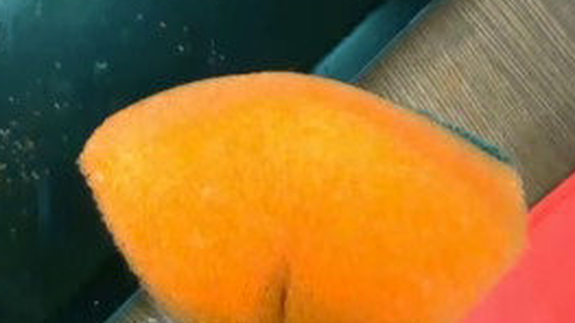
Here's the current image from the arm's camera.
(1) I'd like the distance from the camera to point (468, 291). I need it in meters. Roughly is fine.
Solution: around 0.09m
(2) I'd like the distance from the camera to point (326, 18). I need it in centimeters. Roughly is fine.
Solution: around 27cm
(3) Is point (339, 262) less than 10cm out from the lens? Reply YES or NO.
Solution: YES
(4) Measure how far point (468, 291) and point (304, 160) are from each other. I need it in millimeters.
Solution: around 25mm
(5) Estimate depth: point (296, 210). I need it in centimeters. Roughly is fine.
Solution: around 8cm
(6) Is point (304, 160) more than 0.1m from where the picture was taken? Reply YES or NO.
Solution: NO
